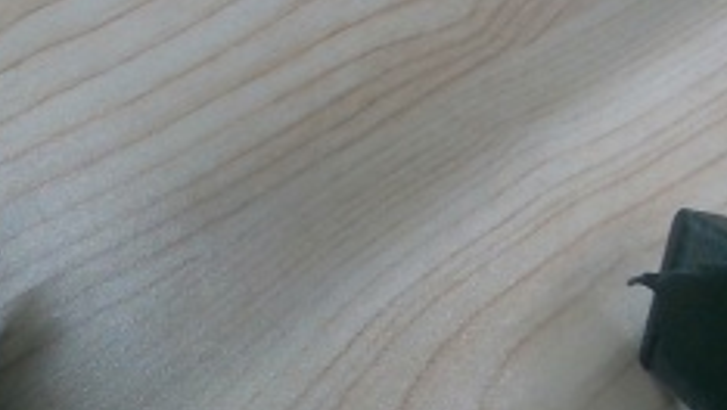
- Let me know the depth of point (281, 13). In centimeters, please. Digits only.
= 13.8
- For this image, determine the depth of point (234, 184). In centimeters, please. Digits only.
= 12.0
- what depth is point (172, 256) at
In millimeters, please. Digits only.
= 112
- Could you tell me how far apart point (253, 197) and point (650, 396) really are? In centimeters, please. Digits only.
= 7.4
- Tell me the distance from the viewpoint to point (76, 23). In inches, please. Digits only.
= 5.1
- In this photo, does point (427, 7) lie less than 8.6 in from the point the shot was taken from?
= yes
